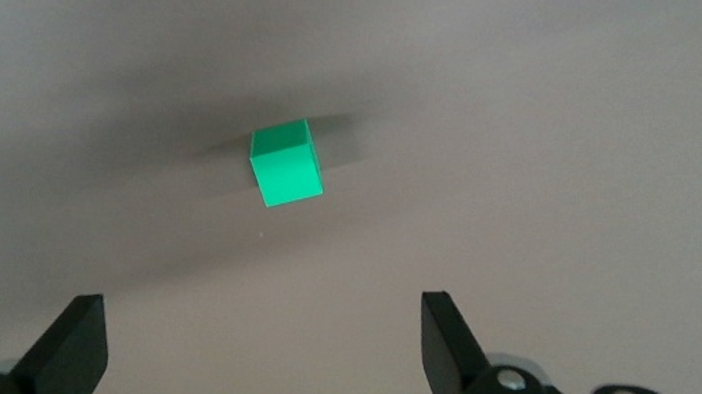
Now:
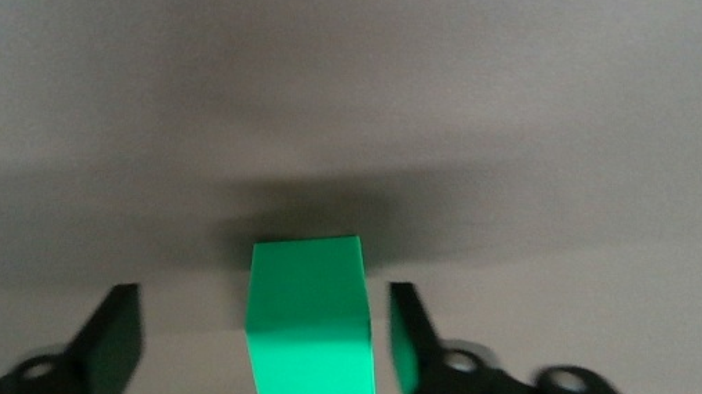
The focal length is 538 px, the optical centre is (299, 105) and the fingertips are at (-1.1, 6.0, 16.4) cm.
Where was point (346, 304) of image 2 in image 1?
[298, 141]
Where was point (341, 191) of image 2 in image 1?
[295, 96]
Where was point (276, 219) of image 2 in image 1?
[260, 117]
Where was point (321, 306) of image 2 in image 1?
[285, 144]
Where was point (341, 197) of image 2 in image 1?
[295, 99]
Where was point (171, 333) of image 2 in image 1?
[208, 198]
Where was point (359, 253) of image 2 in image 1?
[306, 125]
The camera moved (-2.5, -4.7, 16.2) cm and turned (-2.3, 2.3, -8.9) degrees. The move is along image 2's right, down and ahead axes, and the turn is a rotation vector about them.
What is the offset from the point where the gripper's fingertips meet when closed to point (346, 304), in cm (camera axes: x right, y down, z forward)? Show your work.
Same point in image 1: (298, 141)
Lens distortion: small
Without the rotation = (298, 141) rotated by (2.3, -2.3, 8.9) degrees = (273, 117)
Shift in y = 117 - 304 = -187 px
Pixels from centre = 117 - 105 = 12 px
Depth = (focal length * move down - pixels from centre * move ahead) / shift = (538 * (-4.7) - 12 * 16.2) / (-187) = (-2528.6 - 194.4) / (-187) = -2723 / (-187) = 14.6 cm
Right of the camera = (x - centre x) * depth / focal length = (346 - 299) * 14.6 / 538 = 1.3 cm
Down from the camera = (y - centre y) * depth / focal length = (304 - 105) * 14.6 / 538 = 5.4 cm
From the fingertips = (right, down, depth) - fingertips = (1.3, 5.4, 14.6) - (-1.1, 6.0, 16.4) = (2.4, -0.6, -1.8) cm
Would closing now pinch that exact spot? maybe
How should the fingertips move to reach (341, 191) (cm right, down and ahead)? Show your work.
Same point in image 1: (295, 96)
Lens distortion: small
Without the rotation = (295, 96) rotated by (2.3, -2.3, 8.9) degrees = (277, 72)
Shift in y = 72 - 191 = -119 px
Pixels from centre = 72 - 105 = -33 px
Depth = (focal length * move down - pixels from centre * move ahead) / shift = (538 * (-4.7) - (-33) * 16.2) / (-119) = (-2528.6 - (-534.6)) / (-119) = -1994 / (-119) = 16.8 cm
Right of the camera = (x - centre x) * depth / focal length = (341 - 299) * 16.8 / 538 = 1.3 cm
Down from the camera = (y - centre y) * depth / focal length = (191 - 105) * 16.8 / 538 = 2.7 cm
From the fingertips = (right, down, depth) - fingertips = (1.3, 2.7, 16.8) - (-1.1, 6.0, 16.4) = (2.4, -3.3, 0.4) cm
Would closing now pinch that exact spot? no
